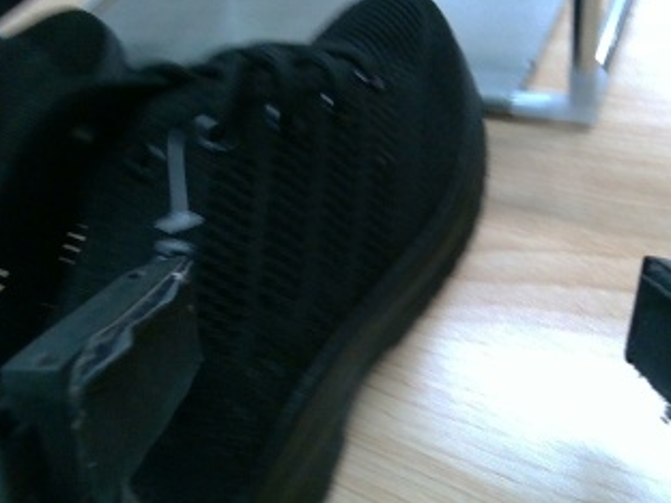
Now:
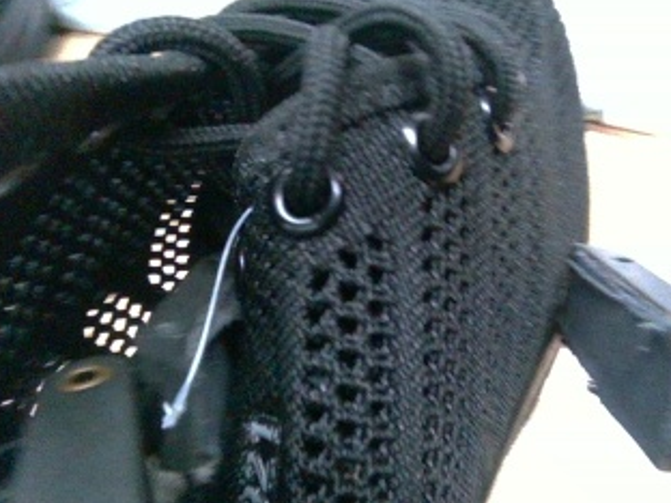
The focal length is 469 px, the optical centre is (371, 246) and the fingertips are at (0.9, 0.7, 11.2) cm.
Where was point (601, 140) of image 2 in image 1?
[512, 128]
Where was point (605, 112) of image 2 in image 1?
[514, 107]
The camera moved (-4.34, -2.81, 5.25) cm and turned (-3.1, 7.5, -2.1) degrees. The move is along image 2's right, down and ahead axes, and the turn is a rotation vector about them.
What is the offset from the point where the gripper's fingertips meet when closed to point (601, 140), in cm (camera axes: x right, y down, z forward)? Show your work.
Match in image 1: (512, 128)
Lens distortion: small
Without the rotation = (512, 128) rotated by (3.1, -7.5, 2.1) degrees = (453, 109)
Shift in x = 453 − 601 = -148 px
Pixels from centre = 453 − 371 = 82 px
Depth = (focal length × move right − pixels from centre × move ahead) / shift = (469 × (-4.34) − 82 × 5.25) / (-148) = (-2035.46 − 430.5) / (-148) = -2465.96 / (-148) = 16.7 cm
Right of the camera = (x − centre x) × depth / focal length = (601 − 371) × 16.7 / 469 = 8.2 cm
Down from the camera = (y − centre y) × depth / focal length = (140 − 246) × 16.7 / 469 = -3.8 cm
Offset = (right, down, depth) − fingertips = (8.2, -3.8, 16.7) − (0.9, 0.7, 11.2) = (7.3, -4.5, 5.5) cm
Between the fingers? no
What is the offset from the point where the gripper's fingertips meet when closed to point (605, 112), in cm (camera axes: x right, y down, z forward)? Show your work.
Match in image 1: (514, 107)
Lens distortion: small
Without the rotation = (514, 107) rotated by (3.1, -7.5, 2.1) degrees = (456, 88)
Shift in x = 456 − 605 = -149 px
Pixels from centre = 456 − 371 = 85 px
Depth = (focal length × move right − pixels from centre × move ahead) / shift = (469 × (-4.34) − 85 × 5.25) / (-149) = (-2035.46 − 446.25) / (-149) = -2481.71 / (-149) = 16.7 cm
Right of the camera = (x − centre x) × depth / focal length = (605 − 371) × 16.7 / 469 = 8.3 cm
Down from the camera = (y − centre y) × depth / focal length = (112 − 246) × 16.7 / 469 = -4.8 cm
Offset = (right, down, depth) − fingertips = (8.3, -4.8, 16.7) − (0.9, 0.7, 11.2) = (7.4, -5.5, 5.5) cm
Between the fingers? no
